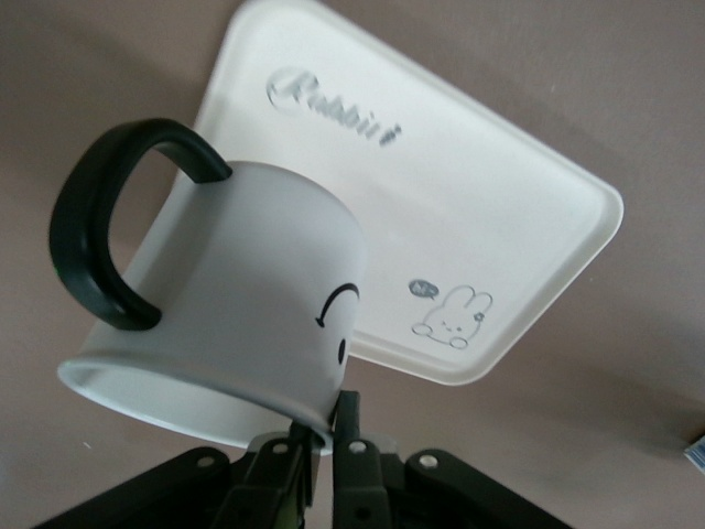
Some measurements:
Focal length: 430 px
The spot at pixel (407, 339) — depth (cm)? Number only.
38
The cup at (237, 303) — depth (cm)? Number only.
13
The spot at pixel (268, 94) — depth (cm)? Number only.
25
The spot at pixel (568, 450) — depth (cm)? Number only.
51
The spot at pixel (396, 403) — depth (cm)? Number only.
43
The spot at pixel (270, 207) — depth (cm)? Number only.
15
